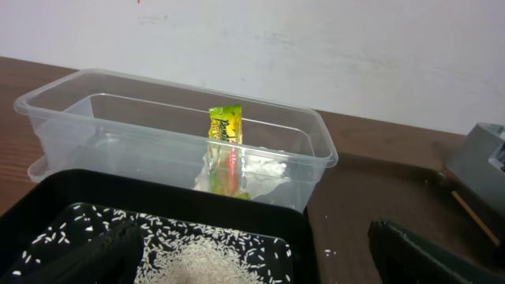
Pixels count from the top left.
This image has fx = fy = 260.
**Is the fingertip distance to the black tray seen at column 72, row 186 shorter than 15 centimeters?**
No

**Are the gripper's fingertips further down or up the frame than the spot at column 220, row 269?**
Up

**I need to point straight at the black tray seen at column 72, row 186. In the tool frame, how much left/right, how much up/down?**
18.7 centimeters left and 8.4 centimeters down

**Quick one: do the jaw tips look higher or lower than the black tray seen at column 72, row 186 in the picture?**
Lower

